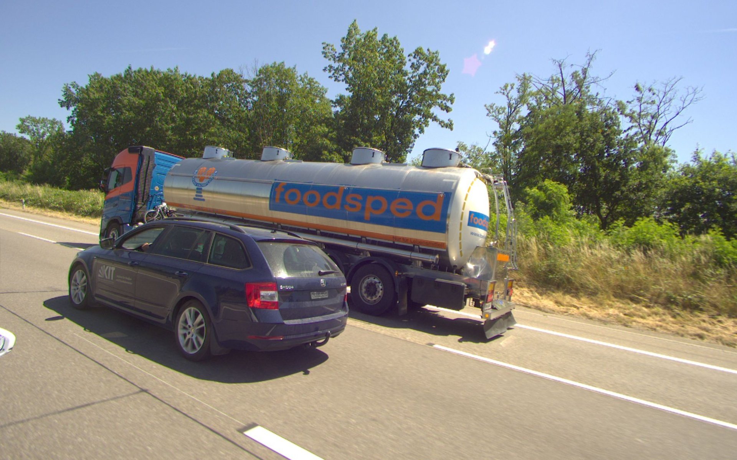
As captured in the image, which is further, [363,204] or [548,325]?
[548,325]

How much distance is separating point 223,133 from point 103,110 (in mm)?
23873

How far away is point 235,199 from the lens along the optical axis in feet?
34.2

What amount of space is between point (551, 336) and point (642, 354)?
167 centimetres

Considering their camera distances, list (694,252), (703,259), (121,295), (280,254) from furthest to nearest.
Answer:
1. (694,252)
2. (703,259)
3. (121,295)
4. (280,254)

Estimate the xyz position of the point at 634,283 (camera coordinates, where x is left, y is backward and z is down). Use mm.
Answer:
(-8944, -12808, 1389)

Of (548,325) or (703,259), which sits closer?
(548,325)

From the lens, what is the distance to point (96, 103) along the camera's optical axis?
162 feet

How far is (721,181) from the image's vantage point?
20117mm

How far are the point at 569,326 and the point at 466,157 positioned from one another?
5721 mm

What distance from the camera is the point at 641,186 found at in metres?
23.0

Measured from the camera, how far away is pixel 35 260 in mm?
9244

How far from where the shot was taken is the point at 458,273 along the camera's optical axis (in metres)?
7.96

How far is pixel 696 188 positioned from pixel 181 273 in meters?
26.5

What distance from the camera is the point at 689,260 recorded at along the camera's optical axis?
1345cm

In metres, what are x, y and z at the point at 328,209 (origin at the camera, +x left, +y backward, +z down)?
(0.96, -8.77, -0.69)

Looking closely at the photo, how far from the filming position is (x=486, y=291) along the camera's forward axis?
22.0ft

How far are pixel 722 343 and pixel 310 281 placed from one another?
474 inches

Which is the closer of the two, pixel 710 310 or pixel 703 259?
pixel 710 310

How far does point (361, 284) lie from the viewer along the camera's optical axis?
3328 millimetres

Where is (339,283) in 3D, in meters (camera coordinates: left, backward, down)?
(0.27, -3.26, 0.36)

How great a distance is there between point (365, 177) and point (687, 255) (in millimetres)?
12444

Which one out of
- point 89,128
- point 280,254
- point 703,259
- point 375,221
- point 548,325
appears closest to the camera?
point 280,254
